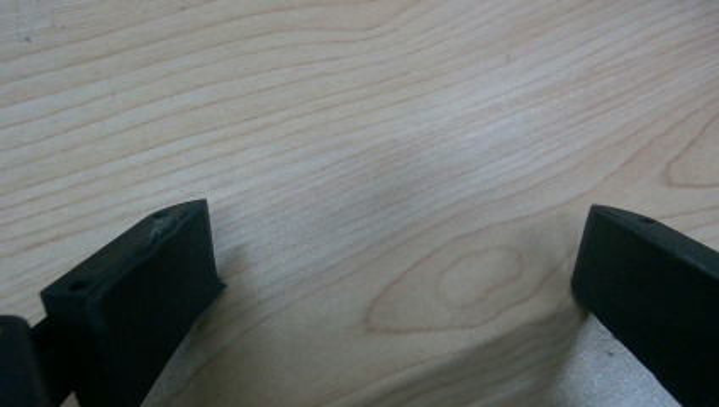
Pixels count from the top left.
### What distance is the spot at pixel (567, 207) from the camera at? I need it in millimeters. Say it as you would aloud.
one hundred five millimetres

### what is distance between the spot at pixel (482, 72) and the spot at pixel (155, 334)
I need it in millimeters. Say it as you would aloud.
one hundred twenty-two millimetres

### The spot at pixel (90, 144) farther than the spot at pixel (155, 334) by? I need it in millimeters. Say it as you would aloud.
forty-seven millimetres

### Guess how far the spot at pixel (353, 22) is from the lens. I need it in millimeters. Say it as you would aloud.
one hundred thirty-six millimetres

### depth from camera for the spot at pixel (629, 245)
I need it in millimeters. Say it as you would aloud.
seventy millimetres

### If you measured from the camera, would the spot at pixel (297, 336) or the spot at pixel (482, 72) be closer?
the spot at pixel (297, 336)

